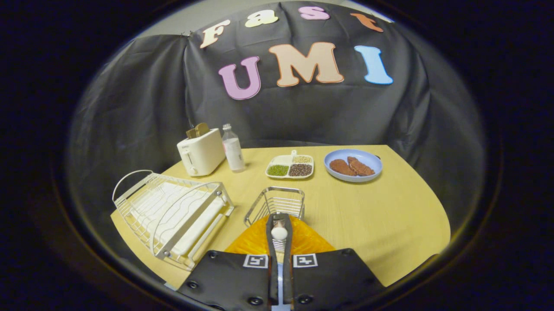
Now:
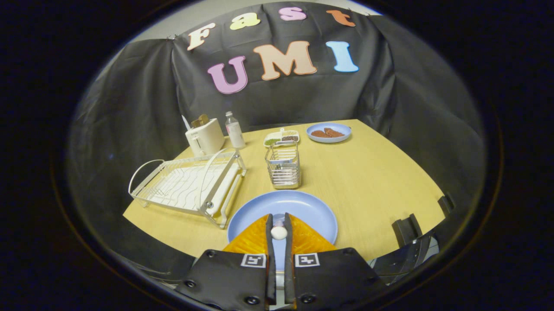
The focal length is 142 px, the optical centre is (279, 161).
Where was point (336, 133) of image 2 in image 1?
[363, 167]
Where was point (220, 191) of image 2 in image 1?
[194, 231]
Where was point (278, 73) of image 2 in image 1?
[296, 79]
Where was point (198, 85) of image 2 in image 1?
[208, 87]
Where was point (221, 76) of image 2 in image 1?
[232, 79]
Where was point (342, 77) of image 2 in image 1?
[373, 90]
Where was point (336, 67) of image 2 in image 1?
[366, 77]
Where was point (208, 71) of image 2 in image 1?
[219, 71]
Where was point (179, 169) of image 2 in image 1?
[166, 185]
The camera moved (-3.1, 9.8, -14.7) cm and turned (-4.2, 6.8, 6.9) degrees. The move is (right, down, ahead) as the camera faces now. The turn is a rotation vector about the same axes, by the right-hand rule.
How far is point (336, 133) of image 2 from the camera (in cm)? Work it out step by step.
Match in image 1: (363, 167)
Lens distortion: too large to triangulate
Depth by eye ~ 57.5 cm
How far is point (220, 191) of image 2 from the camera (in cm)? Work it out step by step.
Match in image 1: (194, 231)
Lens distortion: too large to triangulate
Depth by eye ~ 37.1 cm
